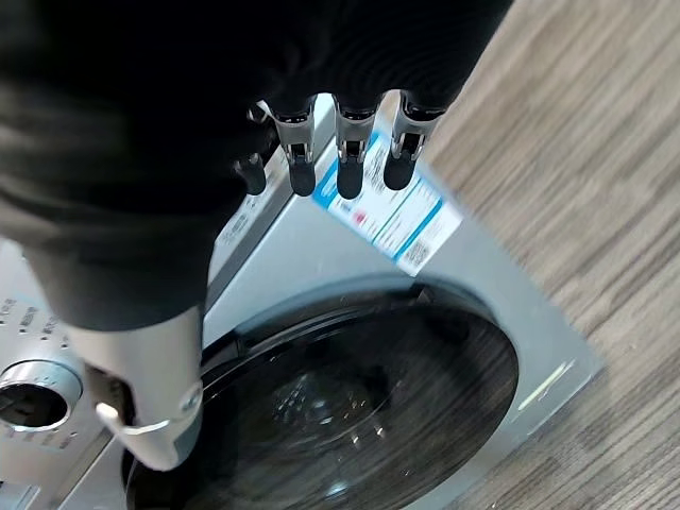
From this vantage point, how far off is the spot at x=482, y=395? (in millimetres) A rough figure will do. 415 millimeters.
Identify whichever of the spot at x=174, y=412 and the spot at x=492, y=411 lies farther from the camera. The spot at x=492, y=411.
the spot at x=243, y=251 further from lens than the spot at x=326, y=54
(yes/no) Yes.
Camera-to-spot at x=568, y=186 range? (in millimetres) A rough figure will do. 612 millimeters.
